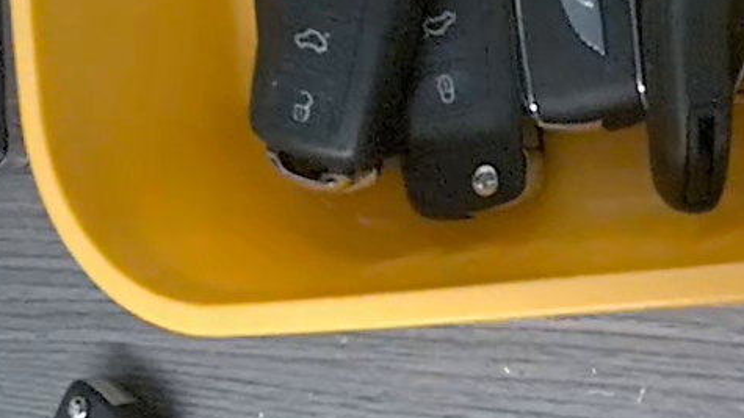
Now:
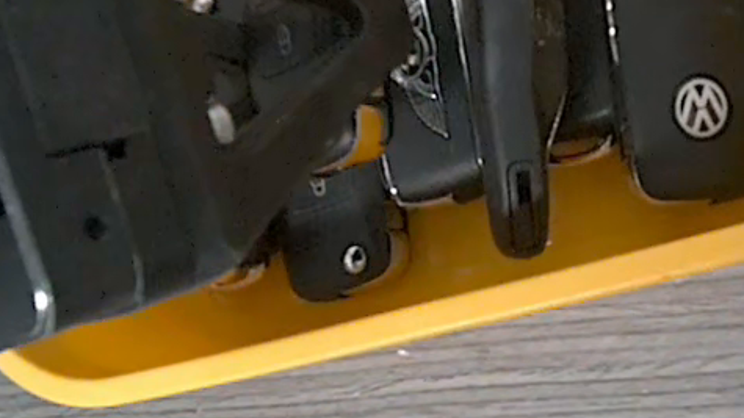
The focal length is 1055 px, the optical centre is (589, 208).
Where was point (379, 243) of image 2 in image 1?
[514, 164]
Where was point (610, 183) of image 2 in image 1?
out of view
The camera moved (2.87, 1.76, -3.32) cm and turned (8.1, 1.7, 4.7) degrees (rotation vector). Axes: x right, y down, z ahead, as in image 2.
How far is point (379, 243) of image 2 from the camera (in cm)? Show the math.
Same point in image 1: (514, 164)
Lens distortion: small
Corrected for the turn = (514, 164) rotated by (-8.1, -1.7, -4.7) degrees = (485, 321)
Shift in x = 485 - 379 = 106 px
Pixels from centre = 485 - 589 = -104 px
Depth = (focal length * move right - pixels from centre * move ahead) / shift = (1055 * 2.87 - (-104) * (-3.32)) / 106 = (3027.85 - 345.28) / 106 = 2682.57 / 106 = 25.3 cm
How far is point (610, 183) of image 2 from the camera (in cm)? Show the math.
Same point in image 1: out of view, so can't triangulate
Depth: about 25.1 cm
